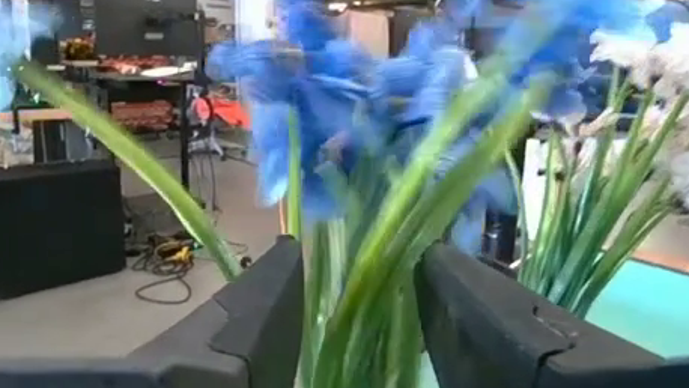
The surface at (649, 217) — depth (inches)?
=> 8.4 inches
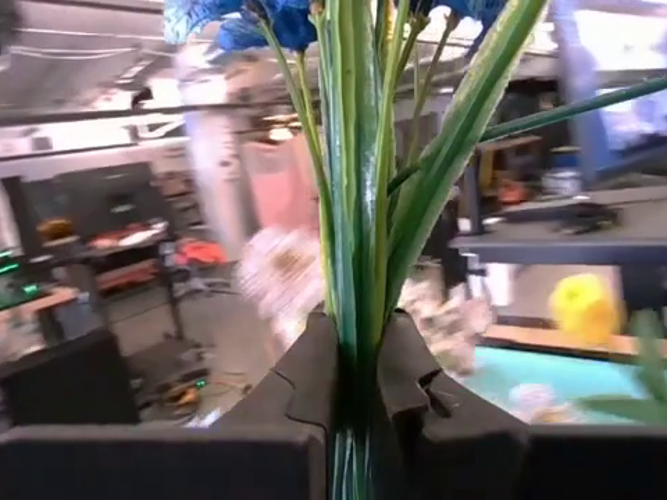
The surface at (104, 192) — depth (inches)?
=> 118.0 inches
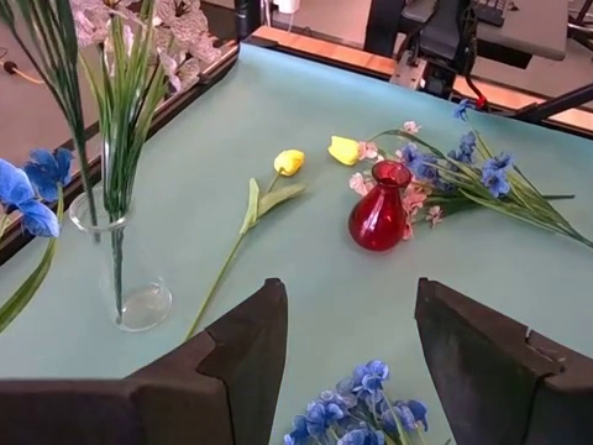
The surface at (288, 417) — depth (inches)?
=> 13.6 inches
